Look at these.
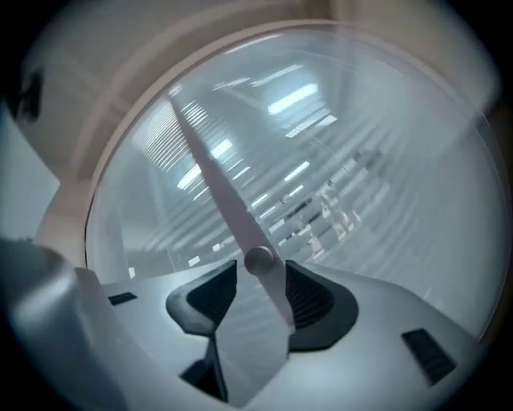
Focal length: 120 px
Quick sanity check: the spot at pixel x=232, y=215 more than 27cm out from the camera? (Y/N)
N
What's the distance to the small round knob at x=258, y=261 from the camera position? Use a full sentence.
From the lens, the small round knob at x=258, y=261 is about 12.2cm away.
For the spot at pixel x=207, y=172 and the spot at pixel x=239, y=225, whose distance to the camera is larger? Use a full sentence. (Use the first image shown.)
For the spot at pixel x=207, y=172 versus the spot at pixel x=239, y=225, the deeper object is the spot at pixel x=207, y=172.
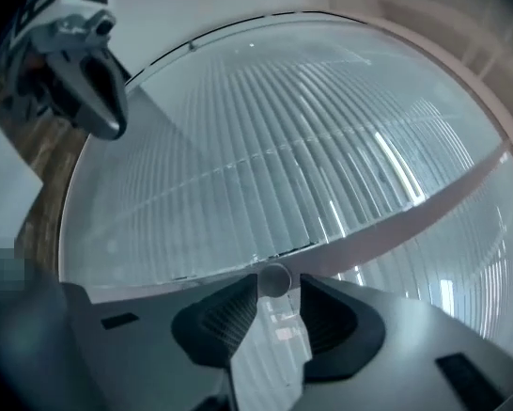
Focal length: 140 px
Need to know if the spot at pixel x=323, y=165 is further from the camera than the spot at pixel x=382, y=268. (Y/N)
Y
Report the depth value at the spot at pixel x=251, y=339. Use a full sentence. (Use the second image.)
As far as I can tell, the spot at pixel x=251, y=339 is 13.8cm from the camera.
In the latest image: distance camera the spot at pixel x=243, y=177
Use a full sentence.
In camera coordinates, the spot at pixel x=243, y=177 has a depth of 21.2cm.
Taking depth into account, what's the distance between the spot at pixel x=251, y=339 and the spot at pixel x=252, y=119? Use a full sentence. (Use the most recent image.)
The direct distance between the spot at pixel x=251, y=339 and the spot at pixel x=252, y=119 works out to 34.7cm.
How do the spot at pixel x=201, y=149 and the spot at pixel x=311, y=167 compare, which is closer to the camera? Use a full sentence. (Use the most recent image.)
Looking at the spot at pixel x=201, y=149 and the spot at pixel x=311, y=167, what sits nearer the lens is the spot at pixel x=311, y=167.
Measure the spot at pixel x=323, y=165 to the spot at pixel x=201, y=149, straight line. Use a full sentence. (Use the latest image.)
The real-world distance between the spot at pixel x=323, y=165 and the spot at pixel x=201, y=149 is approximately 21.7cm.
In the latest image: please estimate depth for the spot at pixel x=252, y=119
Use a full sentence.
As far as I can tell, the spot at pixel x=252, y=119 is 24.7cm from the camera.
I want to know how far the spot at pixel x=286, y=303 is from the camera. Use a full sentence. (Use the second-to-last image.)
The distance between the lens and the spot at pixel x=286, y=303 is 10.9cm.
